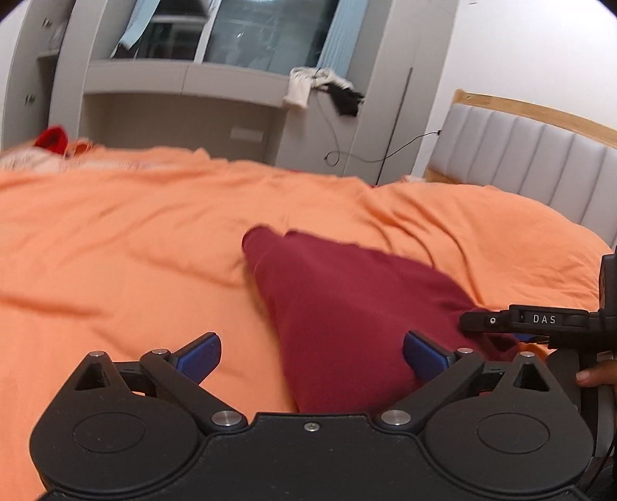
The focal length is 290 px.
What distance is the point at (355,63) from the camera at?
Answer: 5.7ft
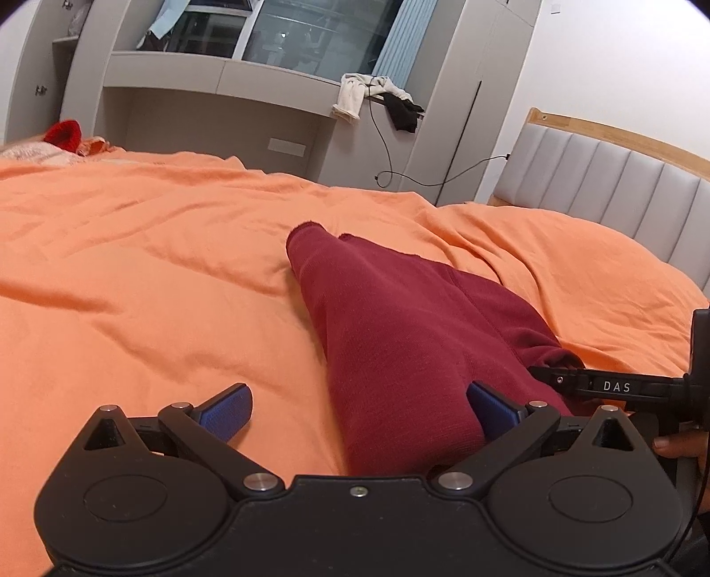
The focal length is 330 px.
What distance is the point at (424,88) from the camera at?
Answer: 5.4ft
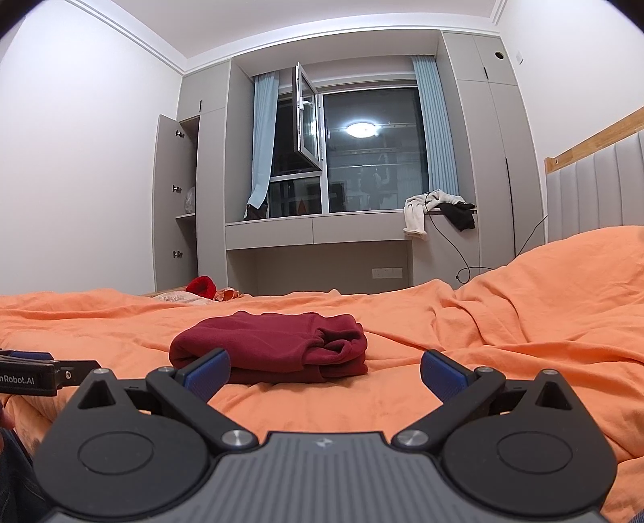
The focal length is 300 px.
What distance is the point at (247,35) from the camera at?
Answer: 6.4ft
